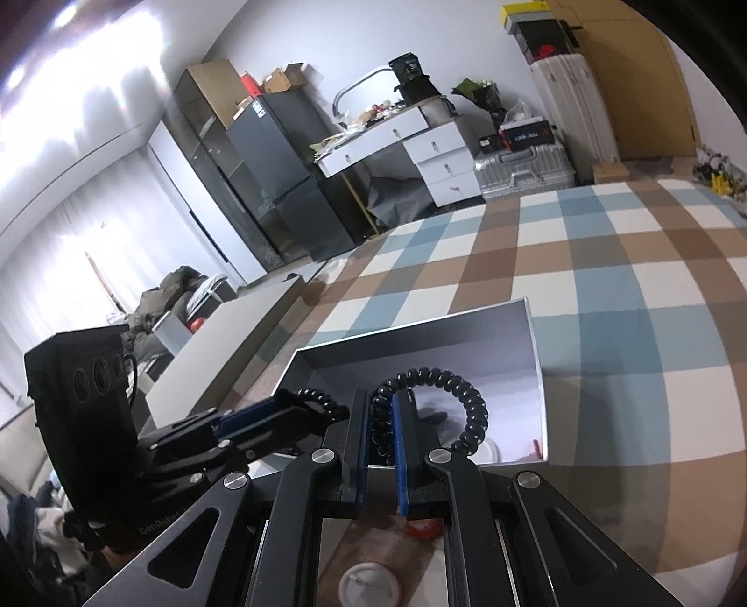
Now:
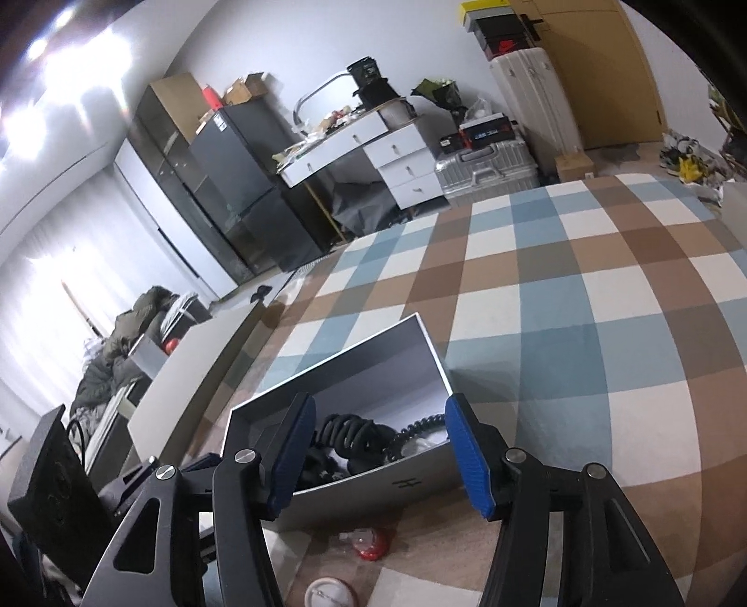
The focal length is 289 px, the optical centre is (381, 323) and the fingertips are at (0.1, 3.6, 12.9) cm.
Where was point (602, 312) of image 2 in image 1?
[652, 300]
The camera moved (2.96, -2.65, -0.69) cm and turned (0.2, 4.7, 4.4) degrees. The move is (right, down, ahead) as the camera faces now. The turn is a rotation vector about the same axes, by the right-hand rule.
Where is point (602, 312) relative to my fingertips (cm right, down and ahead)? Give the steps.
Match in image 1: (652, 300)
Lens distortion: too large to triangulate
Depth by eye: about 18.1 cm
Right of the camera: about 17.6 cm
Down from the camera: about -0.9 cm
Offset = (right, down, depth) - fingertips = (17.6, -0.9, 18.1) - (0.1, 3.6, 12.9) = (17.5, -4.5, 5.2) cm
Between the fingers? no
